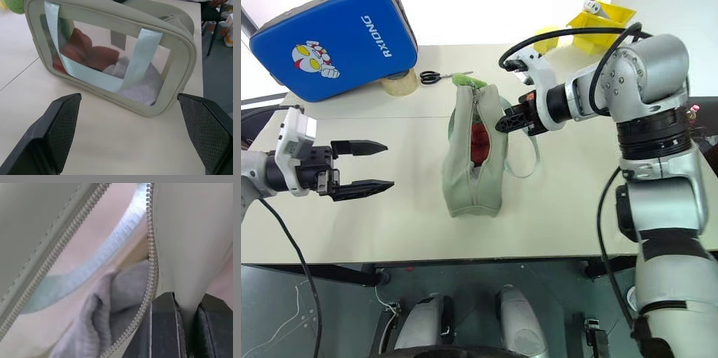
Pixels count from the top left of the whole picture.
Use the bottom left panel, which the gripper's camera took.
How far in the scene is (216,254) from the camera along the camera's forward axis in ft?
0.248

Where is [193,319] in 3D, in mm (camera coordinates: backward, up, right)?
(-77, -12, 20)

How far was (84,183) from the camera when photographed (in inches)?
3.79

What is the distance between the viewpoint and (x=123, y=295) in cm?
18.4

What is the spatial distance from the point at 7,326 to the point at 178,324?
0.066 meters

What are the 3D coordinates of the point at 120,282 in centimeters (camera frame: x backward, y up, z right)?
(-18.7, -0.7, 0.3)

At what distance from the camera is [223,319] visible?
0.070m

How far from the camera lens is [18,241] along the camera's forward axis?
0.102 m

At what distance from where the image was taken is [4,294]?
0.109m

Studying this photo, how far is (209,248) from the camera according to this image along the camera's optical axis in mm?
75

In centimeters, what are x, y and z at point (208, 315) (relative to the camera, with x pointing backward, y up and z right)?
(-7.2, -1.1, 2.2)

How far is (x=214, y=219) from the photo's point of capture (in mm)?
75

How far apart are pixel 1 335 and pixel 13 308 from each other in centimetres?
1.1

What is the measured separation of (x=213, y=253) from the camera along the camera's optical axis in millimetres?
75
